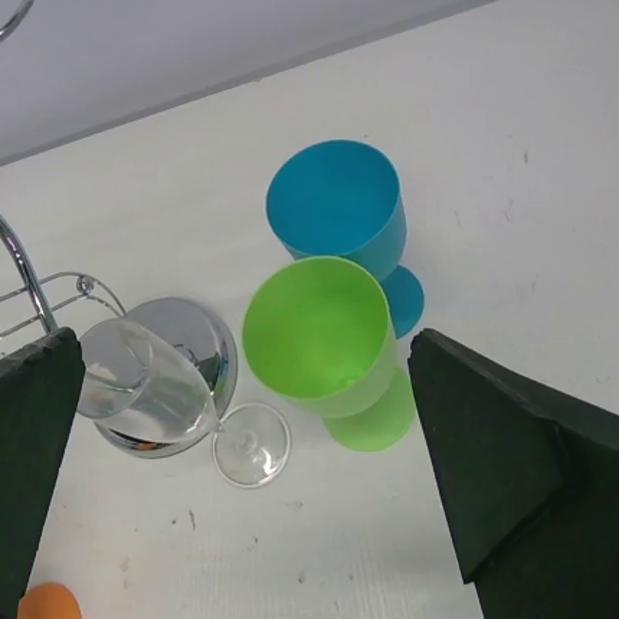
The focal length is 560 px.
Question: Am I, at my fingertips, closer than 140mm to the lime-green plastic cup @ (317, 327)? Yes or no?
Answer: no

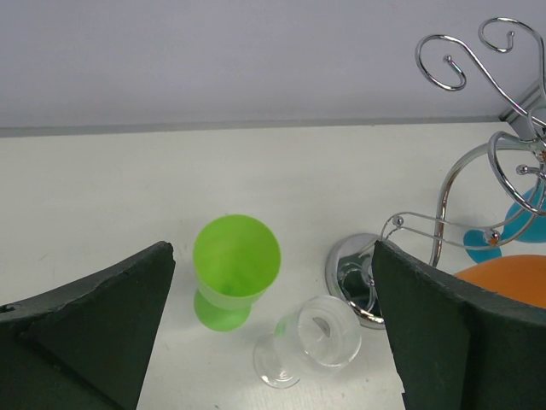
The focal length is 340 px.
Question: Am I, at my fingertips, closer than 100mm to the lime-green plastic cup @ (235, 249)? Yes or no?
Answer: no

